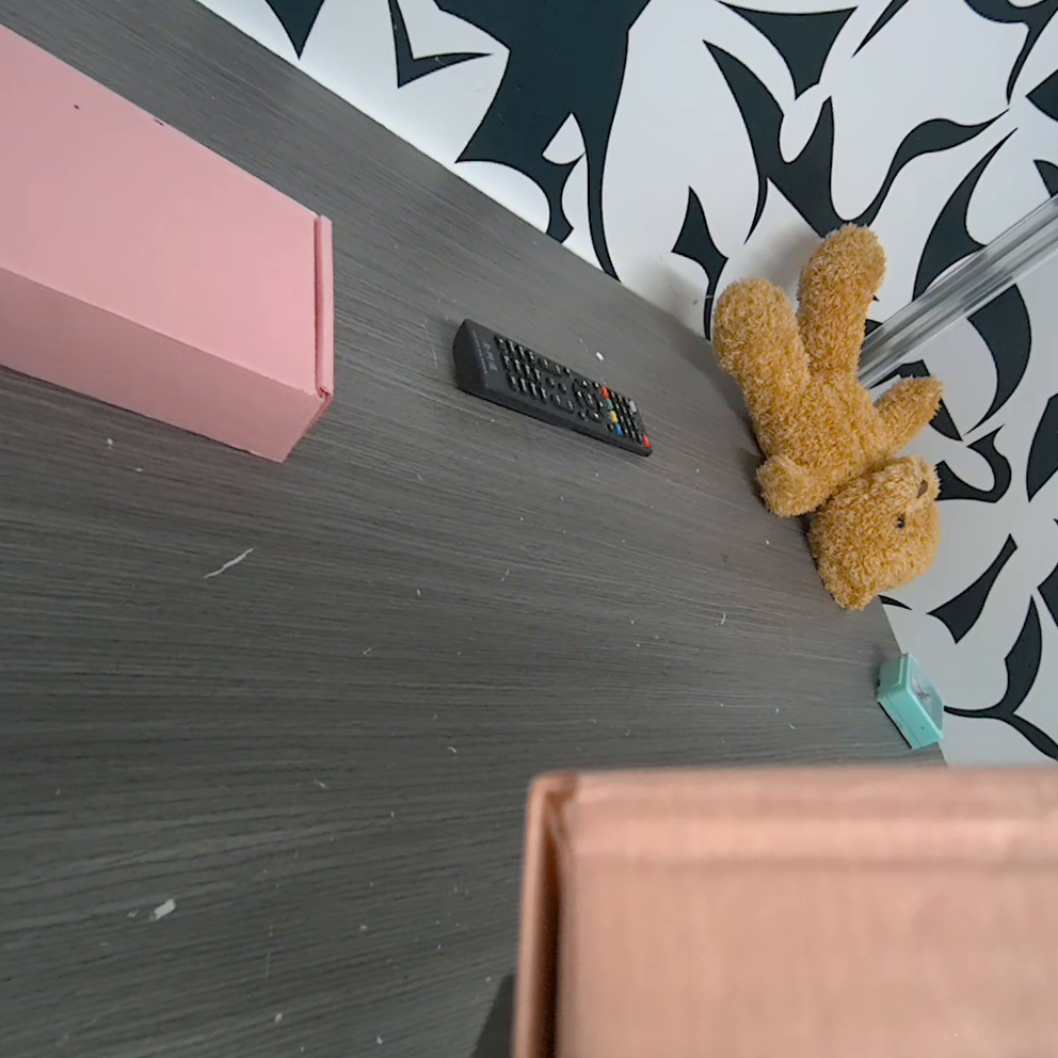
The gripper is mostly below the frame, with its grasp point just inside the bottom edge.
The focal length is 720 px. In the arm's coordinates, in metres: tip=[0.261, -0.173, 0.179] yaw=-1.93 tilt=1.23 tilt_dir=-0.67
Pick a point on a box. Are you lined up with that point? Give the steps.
Box: pixel (3, 215)
Where the gripper would land if lowered straight down: (560, 1020)
Gap right in the image ≈ -0.128 m
Gap up in the image ≈ 0.210 m
Image right, in the arm's axes = (cos(yaw), sin(yaw)) = (cos(-1.93), sin(-1.93)) = (-0.352, -0.936)
Image up, in the arm's axes = (-sin(yaw), cos(yaw)) = (0.936, -0.352)
Move = gap right · image right + gap up · image up = -0.128 · (-0.352, -0.936) + 0.210 · (0.936, -0.352) = (0.242, 0.046) m
Target = tip + move = (0.261, -0.173) + (0.242, 0.046) = (0.503, -0.127) m
Length of the move = √(0.242² + 0.046²) = 0.246 m
Lined up (within 0.02 m)? 0.246 ≥ 0.02, so no
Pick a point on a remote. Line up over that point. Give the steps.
Remote: pixel (501, 371)
Where the gripper would land if lowered straight down: (560, 1020)
Gap right in the image ≈ 0.072 m (measured in the arm's xy plane; from this camera angle, the point appears left of the landing spot)
Gap up in the image ≈ 0.335 m
Image right, in the arm's axes = (cos(yaw), sin(yaw)) = (cos(-1.93), sin(-1.93)) = (-0.352, -0.936)
Image up, in the arm's axes = (-sin(yaw), cos(yaw)) = (0.936, -0.352)
Move = gap right · image right + gap up · image up = 0.072 · (-0.352, -0.936) + 0.335 · (0.936, -0.352) = (0.288, -0.185) m
Target = tip + move = (0.261, -0.173) + (0.288, -0.185) = (0.549, -0.358) m
Length of the move = √(0.288² + (-0.185)²) = 0.342 m
Lined up to begin with (within 0.02 m)? 0.342 ≥ 0.02, so no
